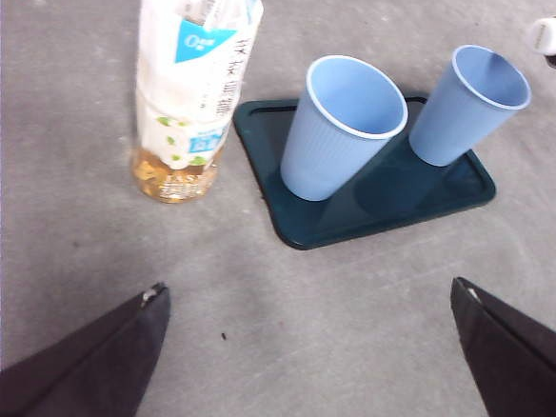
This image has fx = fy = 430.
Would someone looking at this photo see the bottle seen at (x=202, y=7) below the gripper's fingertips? No.
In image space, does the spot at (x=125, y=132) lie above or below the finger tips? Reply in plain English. The spot at (x=125, y=132) appears above the finger tips in the image.
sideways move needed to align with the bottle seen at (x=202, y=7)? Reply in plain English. Relative to the jaws, the side-to-side position of the bottle seen at (x=202, y=7) is 0.056m left.
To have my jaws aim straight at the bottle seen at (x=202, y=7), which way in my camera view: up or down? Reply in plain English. From the wrist cam's viewpoint, getting the tool on the bottle seen at (x=202, y=7) means going up.
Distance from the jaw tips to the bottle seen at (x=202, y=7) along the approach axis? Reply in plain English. The forward distance from the fingertips along the gripper's pointing direction to the bottle seen at (x=202, y=7) is 0.132m.
